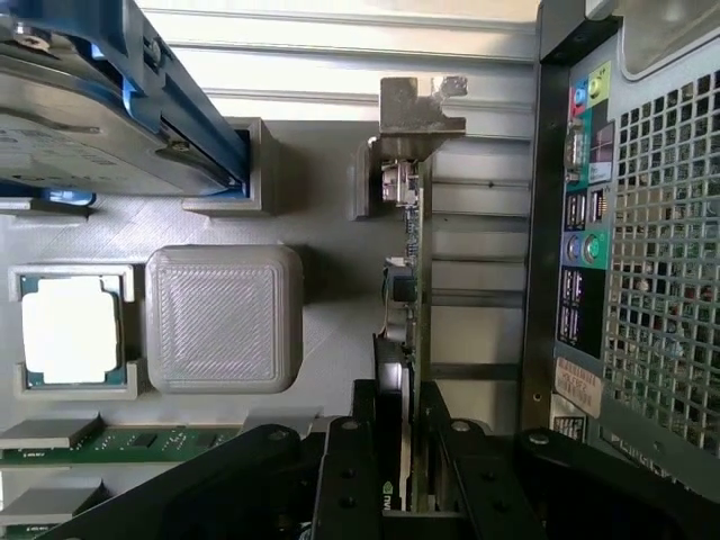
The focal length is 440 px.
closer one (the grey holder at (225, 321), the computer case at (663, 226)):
the grey holder
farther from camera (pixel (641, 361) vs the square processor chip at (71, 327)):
the square processor chip at (71, 327)
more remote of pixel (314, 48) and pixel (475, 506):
pixel (314, 48)
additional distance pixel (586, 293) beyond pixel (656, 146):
4.1 centimeters
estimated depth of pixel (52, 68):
7.9 centimeters
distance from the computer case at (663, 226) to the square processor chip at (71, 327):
24.8 centimeters
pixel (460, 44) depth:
22.7 centimeters
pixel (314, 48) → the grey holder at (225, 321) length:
18.9 centimeters
